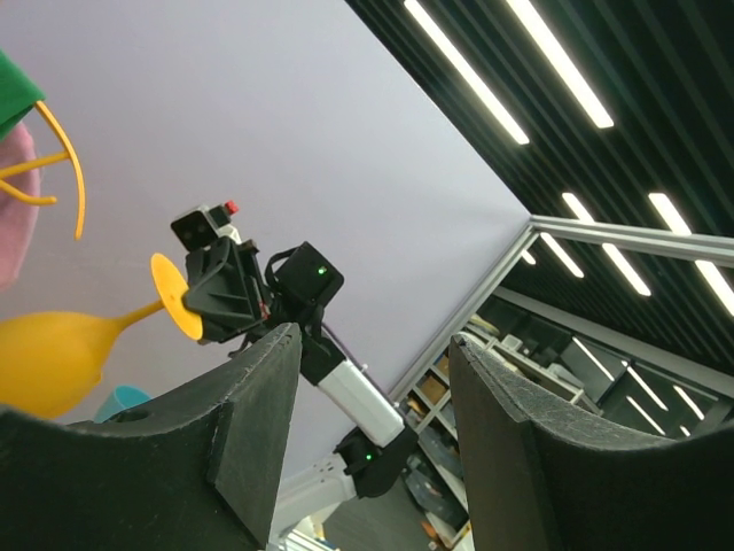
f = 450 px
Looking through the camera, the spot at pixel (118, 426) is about 0.061 m away.
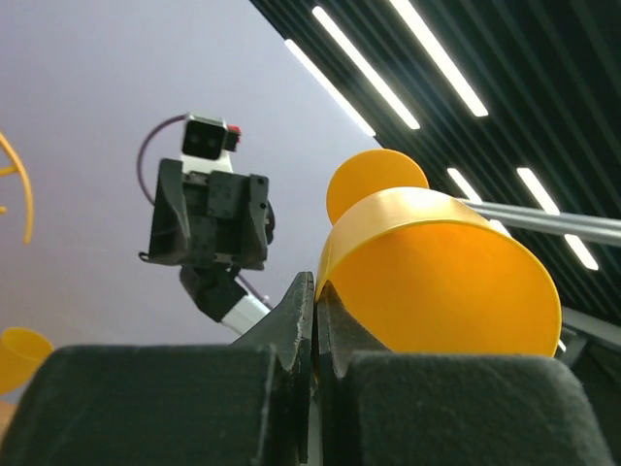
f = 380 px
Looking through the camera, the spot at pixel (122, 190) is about 0.774 m away.
